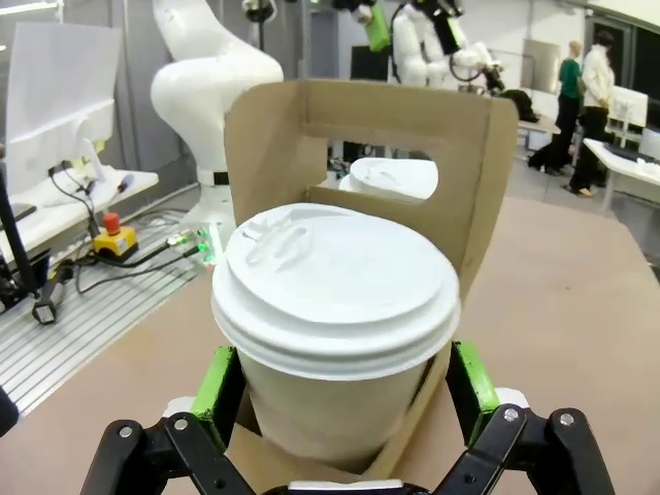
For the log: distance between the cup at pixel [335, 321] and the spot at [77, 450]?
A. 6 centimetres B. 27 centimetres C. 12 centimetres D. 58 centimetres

B

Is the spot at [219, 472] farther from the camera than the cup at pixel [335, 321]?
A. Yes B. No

B

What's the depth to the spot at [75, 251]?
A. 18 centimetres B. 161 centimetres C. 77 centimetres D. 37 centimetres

C

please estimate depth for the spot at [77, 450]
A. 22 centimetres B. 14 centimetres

A

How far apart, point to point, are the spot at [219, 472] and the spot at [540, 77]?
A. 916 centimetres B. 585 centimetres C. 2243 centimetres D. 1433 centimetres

B

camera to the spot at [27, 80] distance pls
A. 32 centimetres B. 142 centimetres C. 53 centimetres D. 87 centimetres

C

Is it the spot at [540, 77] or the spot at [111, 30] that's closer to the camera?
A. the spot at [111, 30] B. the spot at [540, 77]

A

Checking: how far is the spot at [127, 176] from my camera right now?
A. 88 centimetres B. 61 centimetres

A

